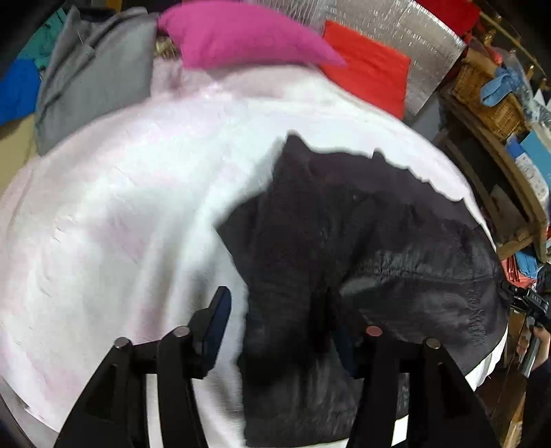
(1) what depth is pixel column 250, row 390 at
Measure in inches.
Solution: About 4.1 in
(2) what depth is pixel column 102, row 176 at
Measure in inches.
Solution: About 8.3 in
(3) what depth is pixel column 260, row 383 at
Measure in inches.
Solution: About 4.2 in
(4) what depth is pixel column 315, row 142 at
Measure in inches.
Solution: About 13.7 in
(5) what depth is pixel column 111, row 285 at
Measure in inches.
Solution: About 6.2 in
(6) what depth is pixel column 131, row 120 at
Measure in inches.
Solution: About 11.0 in
